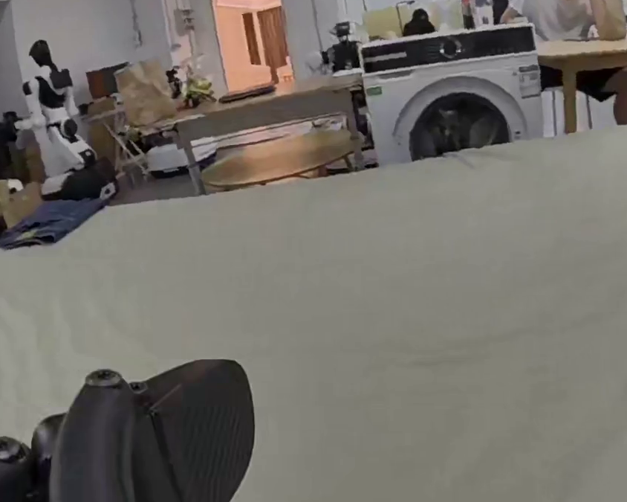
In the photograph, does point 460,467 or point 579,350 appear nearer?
point 460,467

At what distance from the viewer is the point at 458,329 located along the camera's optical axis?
0.41m

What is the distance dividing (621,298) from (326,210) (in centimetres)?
54.1

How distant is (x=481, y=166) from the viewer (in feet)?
2.61

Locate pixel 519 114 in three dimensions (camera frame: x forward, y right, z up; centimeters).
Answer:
(120.7, 66.4, 44.1)

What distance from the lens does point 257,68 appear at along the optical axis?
6208 mm

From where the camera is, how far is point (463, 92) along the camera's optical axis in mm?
1217

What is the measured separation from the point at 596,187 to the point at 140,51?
643.6cm

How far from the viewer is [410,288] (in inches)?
19.43

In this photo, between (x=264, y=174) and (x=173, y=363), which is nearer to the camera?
(x=173, y=363)

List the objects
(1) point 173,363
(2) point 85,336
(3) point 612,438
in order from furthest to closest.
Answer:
(2) point 85,336 > (1) point 173,363 > (3) point 612,438

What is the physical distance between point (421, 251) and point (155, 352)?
0.37 m

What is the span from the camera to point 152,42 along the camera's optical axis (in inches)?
214.58

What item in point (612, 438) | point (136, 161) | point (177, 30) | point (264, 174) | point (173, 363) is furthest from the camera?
point (177, 30)

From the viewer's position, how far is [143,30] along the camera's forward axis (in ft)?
17.73

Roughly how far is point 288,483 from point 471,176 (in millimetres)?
653

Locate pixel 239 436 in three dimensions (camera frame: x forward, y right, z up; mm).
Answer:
(111, -22, -50)

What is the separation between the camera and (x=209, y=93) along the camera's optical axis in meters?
1.82

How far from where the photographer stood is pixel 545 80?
1.19 meters

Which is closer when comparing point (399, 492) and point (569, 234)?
point (399, 492)

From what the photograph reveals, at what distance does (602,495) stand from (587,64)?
135.0 centimetres

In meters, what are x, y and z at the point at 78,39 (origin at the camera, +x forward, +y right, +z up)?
(4.651, -3.272, 2.461)
